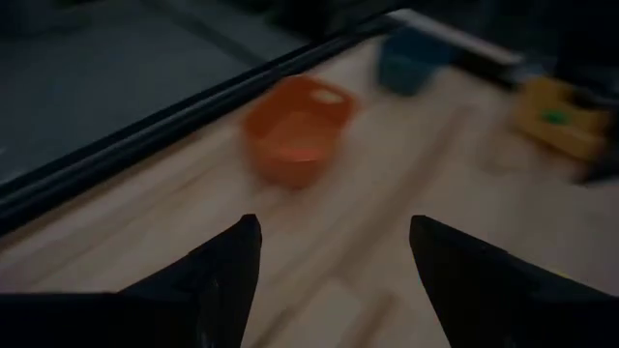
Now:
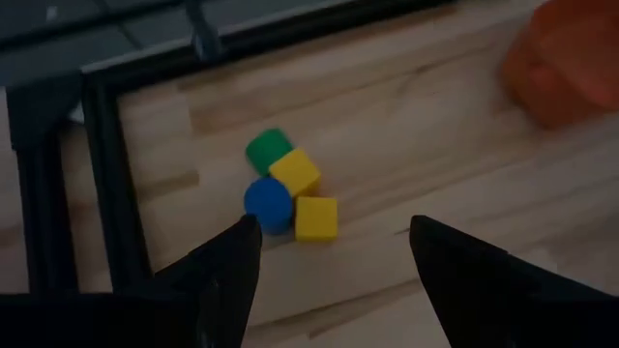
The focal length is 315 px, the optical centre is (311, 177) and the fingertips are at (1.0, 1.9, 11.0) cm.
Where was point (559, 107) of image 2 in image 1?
[294, 174]
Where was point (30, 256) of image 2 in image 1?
out of view
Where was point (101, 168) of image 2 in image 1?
out of view
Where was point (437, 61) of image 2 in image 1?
[197, 174]
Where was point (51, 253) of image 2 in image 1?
out of view
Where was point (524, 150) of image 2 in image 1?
[290, 209]
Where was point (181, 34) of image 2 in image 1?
out of view
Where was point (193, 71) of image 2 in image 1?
out of view
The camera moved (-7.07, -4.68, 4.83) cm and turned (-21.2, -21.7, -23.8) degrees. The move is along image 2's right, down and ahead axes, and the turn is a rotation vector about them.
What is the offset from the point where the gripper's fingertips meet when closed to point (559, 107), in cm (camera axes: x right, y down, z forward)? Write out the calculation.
In image 1: (294, 174)
Lens distortion: small
Corrected for the turn = (294, 174) rotated by (21.2, 21.7, 23.8) degrees = (448, 69)
Parallax in x = 448 - 559 = -111 px
Pixels from centre = 448 - 311 = 137 px
Depth = (focal length · move right - pixels from centre · move ahead) / parallax = (315 · (-7.07) - 137 · 4.83) / (-111) = (-2227.05 - 661.71) / (-111) = -2888.76 / (-111) = 26.0 cm
Right of the camera ≈ 20.8 cm
Down from the camera ≈ -5.8 cm
Offset = (right, down, depth) - fingertips = (20.8, -5.8, 26.0) - (1.0, 1.9, 11.0) = (19.8, -7.7, 15.0) cm
If I closed now, would that point be between the fingertips? no
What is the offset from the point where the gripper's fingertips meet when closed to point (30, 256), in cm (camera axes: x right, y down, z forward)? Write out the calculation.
In image 1: out of view, so can't triangulate
Depth ≈ 22.0 cm
Right of the camera ≈ -19.9 cm
Down from the camera ≈ 5.6 cm
Offset = (right, down, depth) - fingertips = (-19.9, 5.6, 22.0) - (1.0, 1.9, 11.0) = (-20.9, 3.7, 11.0) cm
If I closed now, would that point be between the fingertips? no
